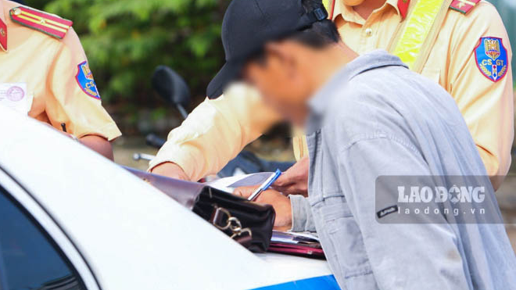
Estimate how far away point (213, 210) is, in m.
3.516
